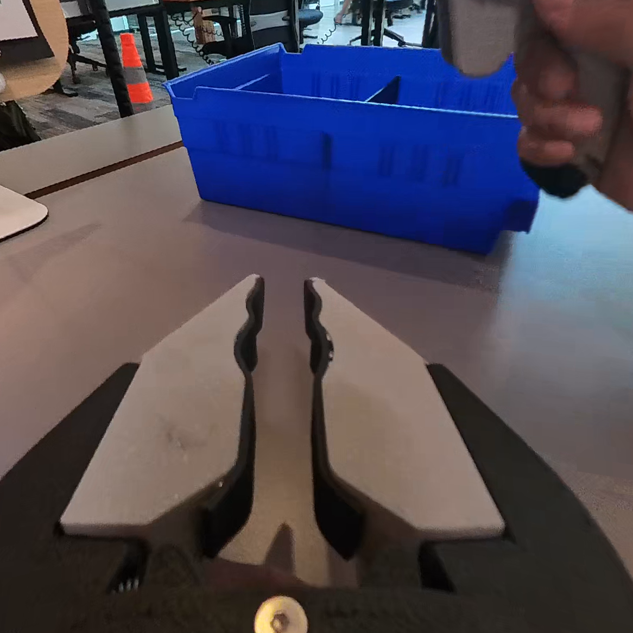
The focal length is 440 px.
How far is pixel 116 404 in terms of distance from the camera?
82 mm

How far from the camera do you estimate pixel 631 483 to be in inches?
7.89

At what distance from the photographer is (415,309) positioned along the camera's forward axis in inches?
11.47

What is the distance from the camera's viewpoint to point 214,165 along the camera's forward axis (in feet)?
1.25

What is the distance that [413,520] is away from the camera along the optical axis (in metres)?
0.07

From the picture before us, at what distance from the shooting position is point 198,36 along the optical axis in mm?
4672

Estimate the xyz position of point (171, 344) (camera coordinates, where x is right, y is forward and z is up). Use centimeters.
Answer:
(-3.4, 9.9, -0.6)

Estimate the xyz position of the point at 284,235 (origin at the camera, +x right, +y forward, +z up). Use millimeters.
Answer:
(-29, 365, 68)

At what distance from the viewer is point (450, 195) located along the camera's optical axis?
320mm

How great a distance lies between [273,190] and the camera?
37.6 cm

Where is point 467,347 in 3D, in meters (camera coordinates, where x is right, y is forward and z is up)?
(0.087, 0.265, -0.018)

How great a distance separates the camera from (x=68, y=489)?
6.6 centimetres
